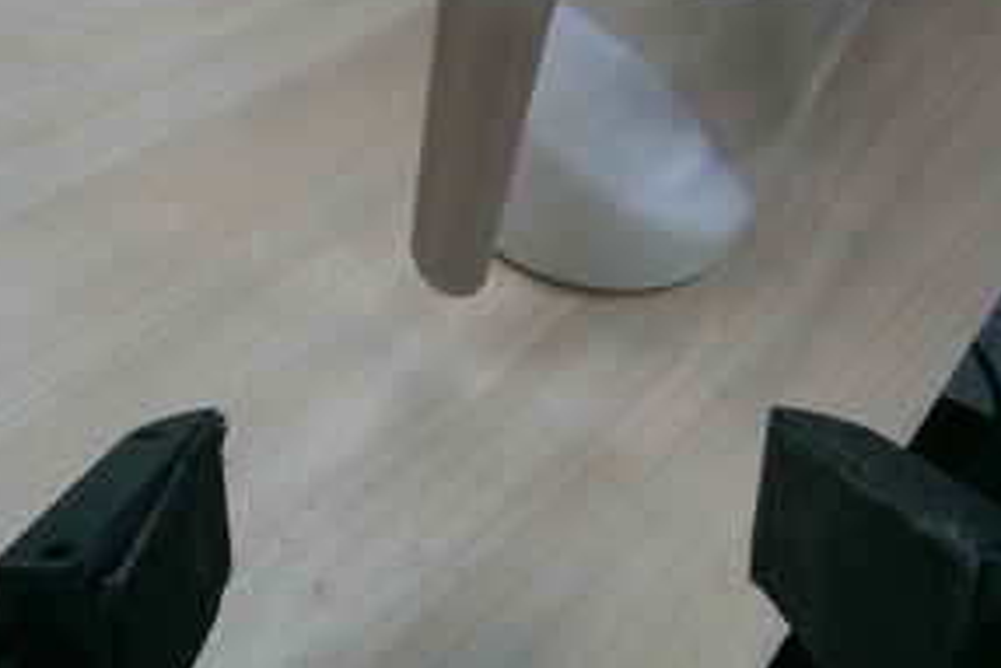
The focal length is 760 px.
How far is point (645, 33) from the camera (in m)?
0.134
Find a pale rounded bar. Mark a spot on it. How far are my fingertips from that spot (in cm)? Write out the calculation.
Where the fingertips would meet: at (499, 449), depth: about 11.4 cm
Pale rounded bar: at (474, 127), depth: about 12.0 cm
Ahead = object depth - fingertip depth = 12.0 - 11.4 = 0.6 cm
Right of the fingertips: about -0.3 cm
Down from the fingertips: about -5.0 cm
Distance = sqrt(ahead^2 + right^2 + down^2) = sqrt(0.6^2 + (-0.3)^2 + (-5.0)^2) = 5.0 cm
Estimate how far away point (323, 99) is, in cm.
21.6
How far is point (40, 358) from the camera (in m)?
0.158
